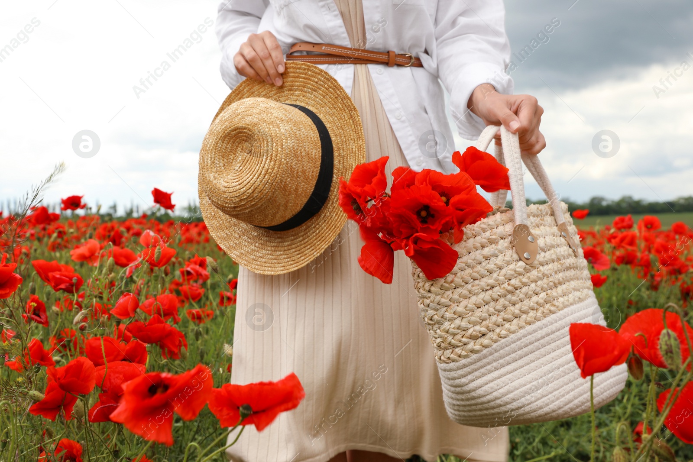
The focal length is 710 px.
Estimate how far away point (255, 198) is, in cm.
110.0
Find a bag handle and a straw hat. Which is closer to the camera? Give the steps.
Bag handle: pixel (518, 186), depth ≈ 95.5 cm
Straw hat: pixel (279, 167), depth ≈ 109.0 cm
Depths: 95.5 < 109.0
Closer: bag handle
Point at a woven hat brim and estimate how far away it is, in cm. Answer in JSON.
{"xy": [346, 159], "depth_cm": 118.3}
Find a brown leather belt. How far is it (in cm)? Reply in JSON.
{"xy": [350, 55], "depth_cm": 123.5}
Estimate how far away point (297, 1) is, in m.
1.228
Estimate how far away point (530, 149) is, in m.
1.066
